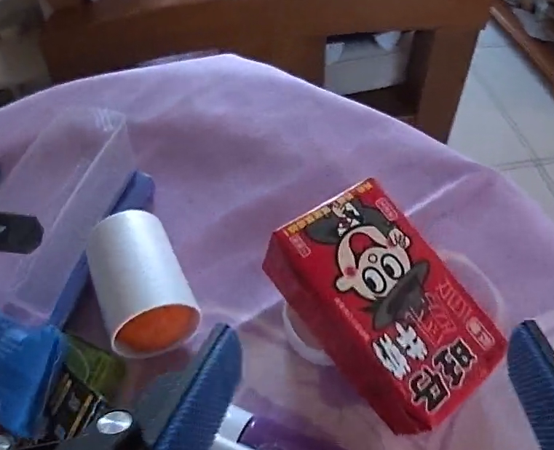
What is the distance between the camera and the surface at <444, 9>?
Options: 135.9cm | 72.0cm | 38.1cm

72.0cm

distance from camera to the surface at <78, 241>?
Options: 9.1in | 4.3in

9.1in

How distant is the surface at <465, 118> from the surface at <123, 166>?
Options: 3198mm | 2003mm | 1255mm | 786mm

1255mm

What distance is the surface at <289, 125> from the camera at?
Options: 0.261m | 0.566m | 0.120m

0.261m

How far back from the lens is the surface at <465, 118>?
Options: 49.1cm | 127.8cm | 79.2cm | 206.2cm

127.8cm

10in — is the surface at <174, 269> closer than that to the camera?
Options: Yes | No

Yes

